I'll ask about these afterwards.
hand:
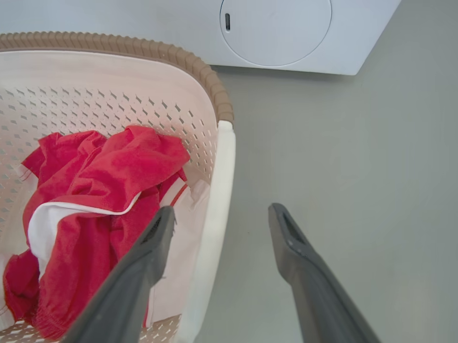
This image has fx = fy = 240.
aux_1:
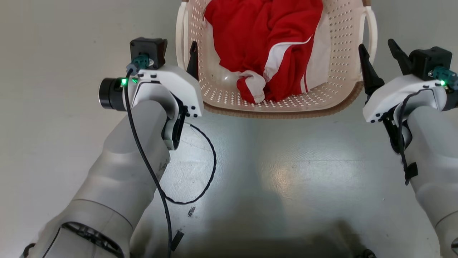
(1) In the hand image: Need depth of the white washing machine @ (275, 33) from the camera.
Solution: Around 0.24 metres
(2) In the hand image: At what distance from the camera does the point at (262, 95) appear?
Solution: Around 0.32 metres
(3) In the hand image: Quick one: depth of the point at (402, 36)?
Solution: Around 0.34 metres
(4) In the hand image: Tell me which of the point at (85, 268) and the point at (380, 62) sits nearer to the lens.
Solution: The point at (85, 268)
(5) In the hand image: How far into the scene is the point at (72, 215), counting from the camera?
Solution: Around 0.17 metres
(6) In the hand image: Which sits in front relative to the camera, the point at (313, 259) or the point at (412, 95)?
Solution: The point at (313, 259)
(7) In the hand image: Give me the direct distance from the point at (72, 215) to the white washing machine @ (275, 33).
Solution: Around 0.25 metres
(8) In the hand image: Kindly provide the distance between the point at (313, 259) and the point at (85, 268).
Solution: Around 0.18 metres
